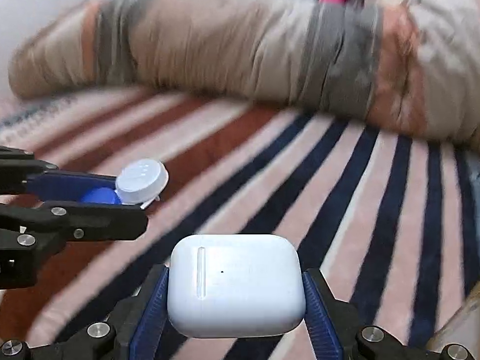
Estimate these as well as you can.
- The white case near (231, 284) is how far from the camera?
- Its depth is about 10.5 centimetres.
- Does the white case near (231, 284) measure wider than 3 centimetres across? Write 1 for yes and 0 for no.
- 1
